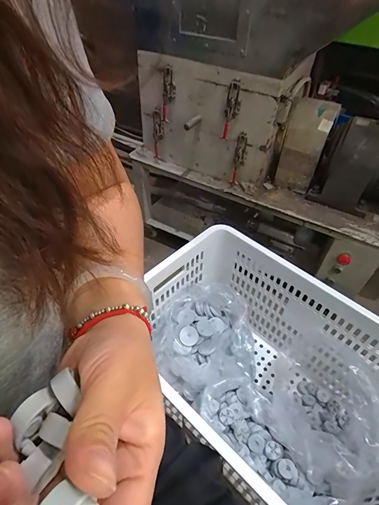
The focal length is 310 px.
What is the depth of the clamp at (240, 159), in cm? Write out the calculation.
Edges: (244, 131), (234, 185)
Real span ≈ 18.2 cm
Span in pixels = √((244 − 234)² + (185 − 131)²) = 55 px
Depth = focal length × real span ÷ span in pixels = 310 × 18.2 ÷ 55 = 102.6 cm
